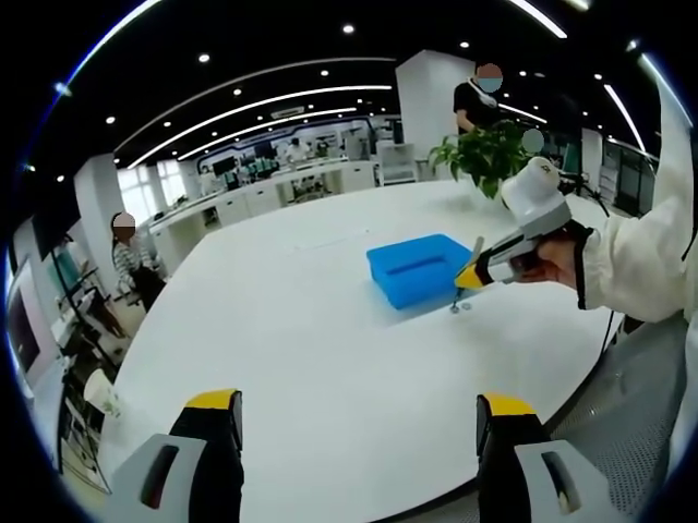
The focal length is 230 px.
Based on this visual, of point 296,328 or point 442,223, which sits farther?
point 442,223

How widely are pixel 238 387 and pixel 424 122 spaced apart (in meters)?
3.61

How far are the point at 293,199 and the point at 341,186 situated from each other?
6.603 feet

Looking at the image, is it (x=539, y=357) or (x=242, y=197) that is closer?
(x=539, y=357)

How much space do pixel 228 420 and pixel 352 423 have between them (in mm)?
175

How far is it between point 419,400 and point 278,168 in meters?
5.64

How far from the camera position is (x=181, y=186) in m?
4.26

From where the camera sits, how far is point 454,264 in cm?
42.2

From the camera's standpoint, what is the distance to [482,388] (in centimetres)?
21.8

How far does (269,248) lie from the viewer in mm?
629

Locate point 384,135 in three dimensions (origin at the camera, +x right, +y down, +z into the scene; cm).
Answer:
(55.2, -358.8, 475.3)

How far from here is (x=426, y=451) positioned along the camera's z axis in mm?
172

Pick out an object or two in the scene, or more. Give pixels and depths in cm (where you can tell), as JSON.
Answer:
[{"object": "standing person", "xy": [479, 100]}, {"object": "white desks", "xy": [235, 206], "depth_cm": 228.5}, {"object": "leafy potted plant", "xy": [485, 153], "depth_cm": 53.1}]

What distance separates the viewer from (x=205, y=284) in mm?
507

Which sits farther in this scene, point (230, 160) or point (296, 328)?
point (230, 160)

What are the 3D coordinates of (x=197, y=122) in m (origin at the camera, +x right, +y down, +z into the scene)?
(-3.308, -3.252, 2.889)

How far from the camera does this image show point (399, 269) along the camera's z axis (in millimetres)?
436

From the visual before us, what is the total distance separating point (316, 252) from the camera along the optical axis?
56.1cm
